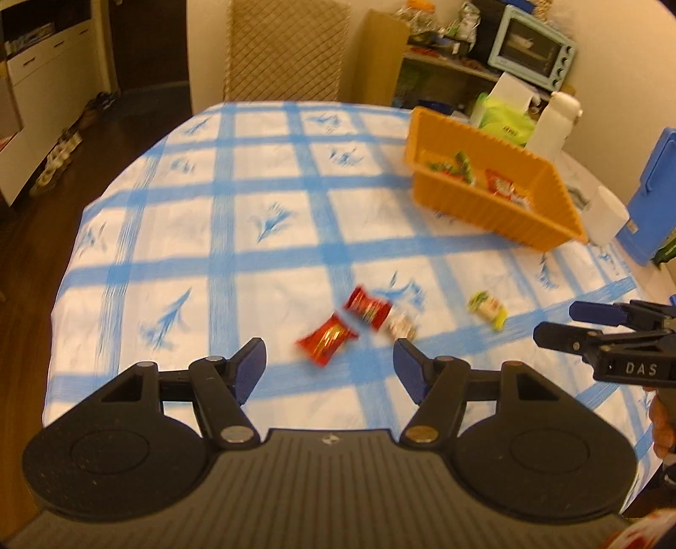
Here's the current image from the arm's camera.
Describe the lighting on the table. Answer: Bright and fairly even
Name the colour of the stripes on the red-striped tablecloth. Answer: The stripes on the tablecloth are blue, not red.
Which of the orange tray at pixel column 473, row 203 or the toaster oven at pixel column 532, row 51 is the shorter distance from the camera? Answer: The orange tray is closest.
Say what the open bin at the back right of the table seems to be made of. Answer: Plastic
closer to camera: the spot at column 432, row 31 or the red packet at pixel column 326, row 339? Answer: The red packet at pixel column 326, row 339 is nearer.
